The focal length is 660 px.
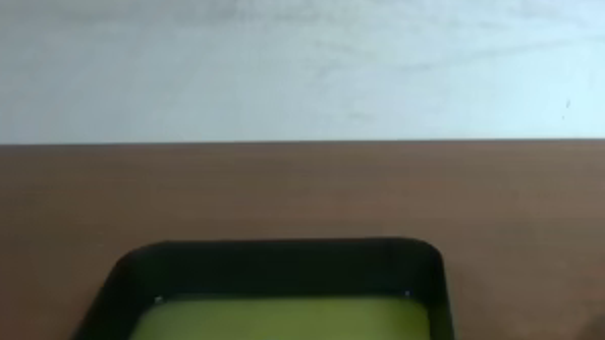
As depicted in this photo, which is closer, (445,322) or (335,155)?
(445,322)

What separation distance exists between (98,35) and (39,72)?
0.239 feet

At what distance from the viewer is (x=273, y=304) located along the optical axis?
15.68 inches

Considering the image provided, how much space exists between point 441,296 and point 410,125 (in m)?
0.30

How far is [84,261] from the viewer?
47.4cm

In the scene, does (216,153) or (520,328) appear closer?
(520,328)

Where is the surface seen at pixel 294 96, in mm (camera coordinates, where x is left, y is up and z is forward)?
(6, 67, 633)

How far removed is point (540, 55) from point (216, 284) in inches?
14.26

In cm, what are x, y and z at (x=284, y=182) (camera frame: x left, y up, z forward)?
(1.4, -1.1, 56.8)

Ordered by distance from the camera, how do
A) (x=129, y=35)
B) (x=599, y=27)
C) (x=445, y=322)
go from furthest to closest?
1. (x=129, y=35)
2. (x=599, y=27)
3. (x=445, y=322)

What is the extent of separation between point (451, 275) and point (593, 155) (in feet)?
0.77

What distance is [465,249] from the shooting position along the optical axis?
1.465 ft

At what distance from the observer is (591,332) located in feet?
1.17

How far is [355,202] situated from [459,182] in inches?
3.61

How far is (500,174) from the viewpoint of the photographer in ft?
1.80

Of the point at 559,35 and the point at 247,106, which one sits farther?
the point at 247,106

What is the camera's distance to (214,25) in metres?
0.62

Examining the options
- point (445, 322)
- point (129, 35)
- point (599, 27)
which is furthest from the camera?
point (129, 35)

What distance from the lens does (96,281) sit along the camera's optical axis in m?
0.45

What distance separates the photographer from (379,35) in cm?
59.7

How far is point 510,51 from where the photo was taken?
585 mm

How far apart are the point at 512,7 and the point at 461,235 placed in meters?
0.23

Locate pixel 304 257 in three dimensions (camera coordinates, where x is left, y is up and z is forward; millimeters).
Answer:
(-2, -52, 392)
